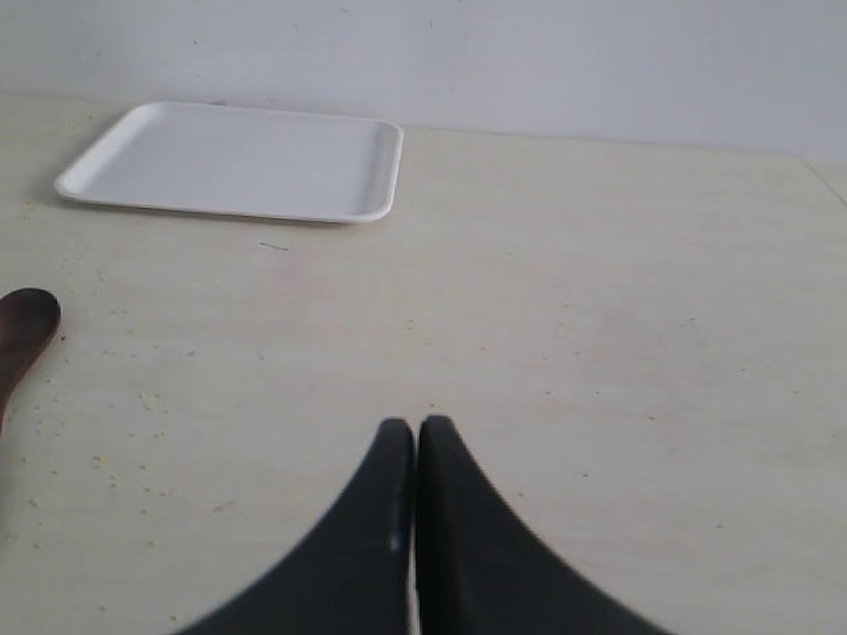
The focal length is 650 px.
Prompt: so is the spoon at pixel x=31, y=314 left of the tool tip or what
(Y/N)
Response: Y.

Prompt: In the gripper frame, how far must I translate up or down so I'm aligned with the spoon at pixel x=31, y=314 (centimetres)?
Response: Down by 7.7 cm.

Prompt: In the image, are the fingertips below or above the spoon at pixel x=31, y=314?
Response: Below.

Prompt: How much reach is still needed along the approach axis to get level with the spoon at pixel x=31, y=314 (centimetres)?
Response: Around 25.9 cm.

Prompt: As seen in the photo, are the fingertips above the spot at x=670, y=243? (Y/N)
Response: N.

